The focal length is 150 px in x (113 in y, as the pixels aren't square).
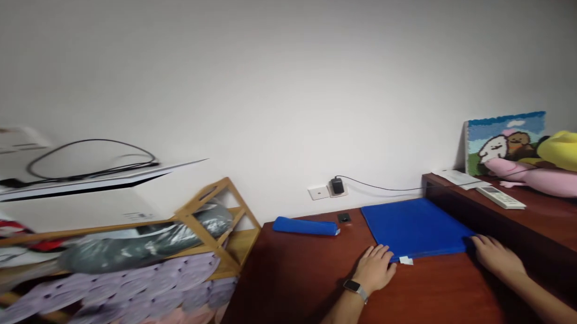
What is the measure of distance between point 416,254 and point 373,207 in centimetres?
27.2

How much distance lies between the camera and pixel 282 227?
2.242 ft

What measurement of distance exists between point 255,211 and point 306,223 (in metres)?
0.774

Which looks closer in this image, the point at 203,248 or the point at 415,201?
the point at 203,248

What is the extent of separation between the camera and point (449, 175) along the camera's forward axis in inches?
19.59

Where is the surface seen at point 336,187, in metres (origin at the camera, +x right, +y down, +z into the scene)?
(0.197, 0.139, 0.588)

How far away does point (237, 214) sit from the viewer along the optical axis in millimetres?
660

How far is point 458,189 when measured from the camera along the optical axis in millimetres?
415

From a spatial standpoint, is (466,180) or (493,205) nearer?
(493,205)

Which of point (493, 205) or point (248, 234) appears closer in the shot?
point (493, 205)

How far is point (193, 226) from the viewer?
47.9cm

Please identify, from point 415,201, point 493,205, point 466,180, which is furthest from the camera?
point 415,201

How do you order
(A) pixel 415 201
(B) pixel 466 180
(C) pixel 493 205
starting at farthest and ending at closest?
(A) pixel 415 201, (B) pixel 466 180, (C) pixel 493 205

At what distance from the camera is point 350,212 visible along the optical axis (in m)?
0.690

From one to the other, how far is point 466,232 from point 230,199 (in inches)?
37.97

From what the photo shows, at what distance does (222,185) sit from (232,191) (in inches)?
2.84

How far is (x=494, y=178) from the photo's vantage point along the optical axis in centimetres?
40.1

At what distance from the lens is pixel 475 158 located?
0.443 m

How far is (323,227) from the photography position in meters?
0.607

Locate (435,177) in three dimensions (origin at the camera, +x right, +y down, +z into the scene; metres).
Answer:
(0.642, 0.091, 0.522)

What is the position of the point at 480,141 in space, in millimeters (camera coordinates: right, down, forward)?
(756, -111, 421)

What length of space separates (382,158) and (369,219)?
0.773m

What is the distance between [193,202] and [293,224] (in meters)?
0.388
